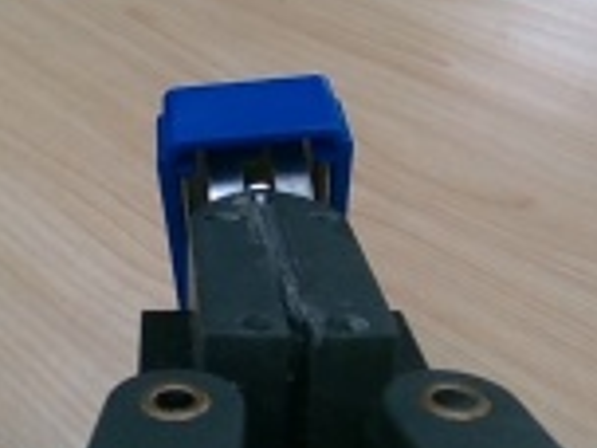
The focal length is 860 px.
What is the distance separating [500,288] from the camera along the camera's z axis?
27.6 centimetres

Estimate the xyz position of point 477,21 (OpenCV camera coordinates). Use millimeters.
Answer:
(81, -93, 405)

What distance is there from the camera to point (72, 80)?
362 millimetres

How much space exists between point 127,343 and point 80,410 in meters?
0.027

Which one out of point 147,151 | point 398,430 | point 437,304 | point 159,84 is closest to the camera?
point 398,430

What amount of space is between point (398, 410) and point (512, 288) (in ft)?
0.695

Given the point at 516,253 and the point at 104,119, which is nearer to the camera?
the point at 516,253

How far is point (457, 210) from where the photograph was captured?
304 mm

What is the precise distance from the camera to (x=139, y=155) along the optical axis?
324 mm

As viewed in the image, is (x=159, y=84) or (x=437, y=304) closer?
(x=437, y=304)

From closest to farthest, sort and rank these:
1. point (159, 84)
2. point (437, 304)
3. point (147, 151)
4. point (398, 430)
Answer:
point (398, 430) < point (437, 304) < point (147, 151) < point (159, 84)

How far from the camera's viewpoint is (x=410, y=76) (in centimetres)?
36.8

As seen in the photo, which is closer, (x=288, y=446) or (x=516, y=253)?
(x=288, y=446)

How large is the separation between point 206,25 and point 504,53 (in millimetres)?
134

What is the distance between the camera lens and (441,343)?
258 mm

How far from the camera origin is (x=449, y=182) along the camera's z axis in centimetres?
31.5

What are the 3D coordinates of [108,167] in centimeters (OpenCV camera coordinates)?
(-7.2, -2.2, 31.7)

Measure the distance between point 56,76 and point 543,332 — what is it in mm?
226

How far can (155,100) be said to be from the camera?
1.152 ft

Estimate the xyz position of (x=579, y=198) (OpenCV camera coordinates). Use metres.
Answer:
(0.096, -0.009, 0.311)

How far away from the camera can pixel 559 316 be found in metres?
0.268

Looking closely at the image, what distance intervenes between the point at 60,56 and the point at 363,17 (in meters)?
0.142

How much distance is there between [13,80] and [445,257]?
20.2 cm
